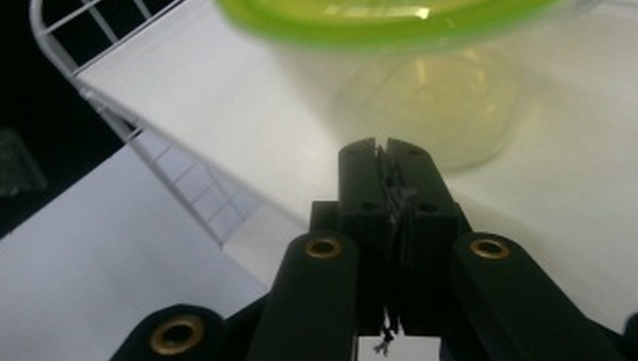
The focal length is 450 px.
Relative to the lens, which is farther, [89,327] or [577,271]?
[89,327]

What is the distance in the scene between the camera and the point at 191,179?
0.467 metres

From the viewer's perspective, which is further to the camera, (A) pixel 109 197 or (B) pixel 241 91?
(A) pixel 109 197

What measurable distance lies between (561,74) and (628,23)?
0.036 metres

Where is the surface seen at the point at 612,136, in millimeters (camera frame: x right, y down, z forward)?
(89, -13, 130)

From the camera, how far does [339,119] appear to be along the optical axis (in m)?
0.166

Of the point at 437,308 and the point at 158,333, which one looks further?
the point at 437,308

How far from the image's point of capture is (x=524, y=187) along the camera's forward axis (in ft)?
0.421

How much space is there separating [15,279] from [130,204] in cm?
12.5

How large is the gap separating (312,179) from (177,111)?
0.081 metres

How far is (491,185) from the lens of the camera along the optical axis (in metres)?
0.120

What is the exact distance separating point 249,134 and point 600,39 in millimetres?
135

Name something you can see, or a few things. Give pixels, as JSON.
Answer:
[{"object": "tub", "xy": [415, 5]}]

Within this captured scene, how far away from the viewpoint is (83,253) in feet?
1.458

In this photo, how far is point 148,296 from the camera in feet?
1.281

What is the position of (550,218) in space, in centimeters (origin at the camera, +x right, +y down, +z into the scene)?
(6.3, 1.0, 11.9)

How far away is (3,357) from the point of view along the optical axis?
1.290 ft

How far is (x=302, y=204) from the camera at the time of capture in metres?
0.140
